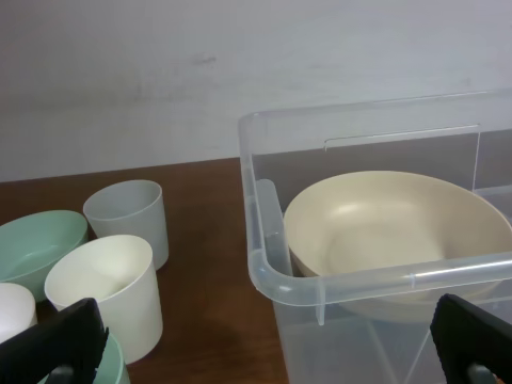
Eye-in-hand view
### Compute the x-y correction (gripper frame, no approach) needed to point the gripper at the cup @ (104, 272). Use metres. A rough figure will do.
left: 0.14, then down: 0.12

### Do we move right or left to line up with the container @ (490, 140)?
right

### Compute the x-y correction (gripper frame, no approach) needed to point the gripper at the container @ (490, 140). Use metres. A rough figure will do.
right: 0.27, then down: 0.06

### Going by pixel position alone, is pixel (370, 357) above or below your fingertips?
below

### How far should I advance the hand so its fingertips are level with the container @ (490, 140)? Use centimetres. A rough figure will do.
34

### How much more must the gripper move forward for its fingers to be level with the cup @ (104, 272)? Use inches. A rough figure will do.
6

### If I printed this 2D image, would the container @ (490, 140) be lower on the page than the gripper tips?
no

